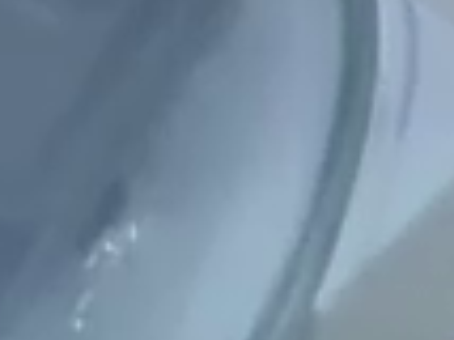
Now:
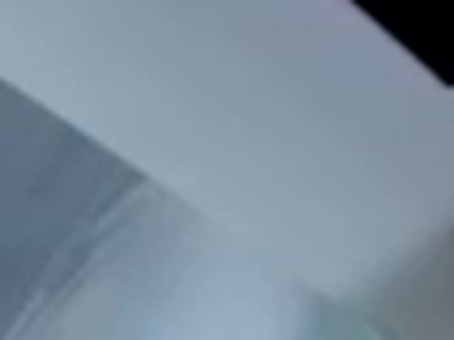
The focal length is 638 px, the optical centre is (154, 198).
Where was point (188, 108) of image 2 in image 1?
out of view
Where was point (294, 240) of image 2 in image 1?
out of view
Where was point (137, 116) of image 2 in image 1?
out of view
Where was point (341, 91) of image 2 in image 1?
out of view
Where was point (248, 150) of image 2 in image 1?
out of view
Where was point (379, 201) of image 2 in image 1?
out of view
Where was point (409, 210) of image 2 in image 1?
out of view
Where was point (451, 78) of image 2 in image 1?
out of view
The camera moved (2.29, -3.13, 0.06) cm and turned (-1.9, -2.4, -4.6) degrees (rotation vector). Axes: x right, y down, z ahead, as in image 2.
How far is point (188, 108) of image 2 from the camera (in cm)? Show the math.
In image 1: out of view, so can't triangulate
Depth by eye ≈ 5.8 cm
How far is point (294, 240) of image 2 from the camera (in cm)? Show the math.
In image 1: out of view, so can't triangulate
Depth by eye ≈ 6.6 cm
